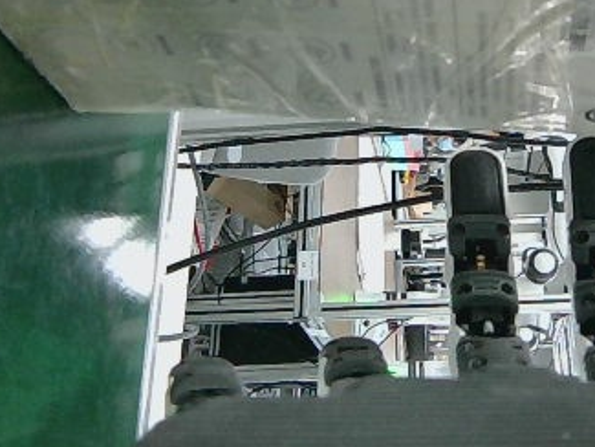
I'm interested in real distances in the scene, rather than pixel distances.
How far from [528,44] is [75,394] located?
0.516 feet

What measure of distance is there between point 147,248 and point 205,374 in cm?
10.4

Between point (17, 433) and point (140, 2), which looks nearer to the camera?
point (140, 2)

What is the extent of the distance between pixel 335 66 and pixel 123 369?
0.467ft

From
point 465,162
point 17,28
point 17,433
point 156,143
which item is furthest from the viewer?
point 156,143

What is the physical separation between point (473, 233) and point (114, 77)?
0.103 meters

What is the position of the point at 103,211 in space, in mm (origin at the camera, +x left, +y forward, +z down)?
(57, 260, -4)

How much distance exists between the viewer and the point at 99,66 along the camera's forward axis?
0.197 metres

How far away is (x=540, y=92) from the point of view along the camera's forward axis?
174 millimetres

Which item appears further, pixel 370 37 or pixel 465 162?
pixel 465 162

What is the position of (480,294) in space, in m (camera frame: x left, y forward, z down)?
(-0.048, 0.223, 0.019)

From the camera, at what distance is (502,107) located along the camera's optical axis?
7.29 inches

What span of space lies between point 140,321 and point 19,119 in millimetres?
108

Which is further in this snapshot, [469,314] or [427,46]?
[469,314]

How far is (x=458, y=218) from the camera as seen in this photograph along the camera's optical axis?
0.236 m

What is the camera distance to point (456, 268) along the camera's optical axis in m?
0.229

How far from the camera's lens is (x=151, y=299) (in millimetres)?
308

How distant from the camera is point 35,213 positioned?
21.7 cm

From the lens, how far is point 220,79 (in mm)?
194

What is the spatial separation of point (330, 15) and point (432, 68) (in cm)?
2.7

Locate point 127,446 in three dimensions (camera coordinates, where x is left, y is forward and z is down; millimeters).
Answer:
(53, 286, 70)

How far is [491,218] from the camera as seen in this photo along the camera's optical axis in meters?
0.234

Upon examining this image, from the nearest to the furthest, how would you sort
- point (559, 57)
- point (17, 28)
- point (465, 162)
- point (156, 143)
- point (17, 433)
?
point (559, 57) → point (17, 28) → point (17, 433) → point (465, 162) → point (156, 143)
